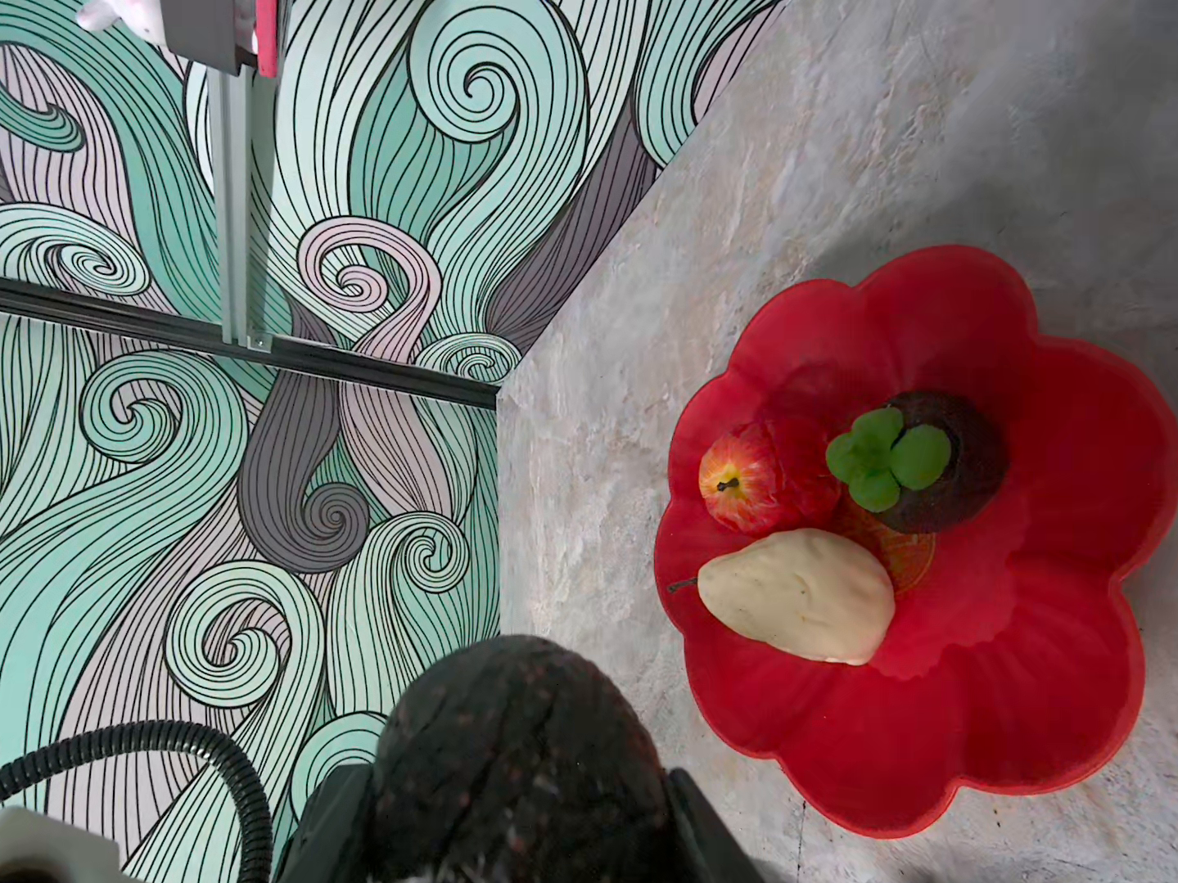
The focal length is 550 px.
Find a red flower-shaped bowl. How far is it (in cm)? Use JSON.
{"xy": [985, 722], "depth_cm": 22.4}
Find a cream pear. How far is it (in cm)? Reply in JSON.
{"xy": [801, 595], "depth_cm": 27.0}
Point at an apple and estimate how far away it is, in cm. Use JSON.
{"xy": [735, 480], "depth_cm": 31.0}
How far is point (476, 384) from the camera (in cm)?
92.2
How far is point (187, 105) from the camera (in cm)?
50.2
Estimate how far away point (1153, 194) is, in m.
0.218
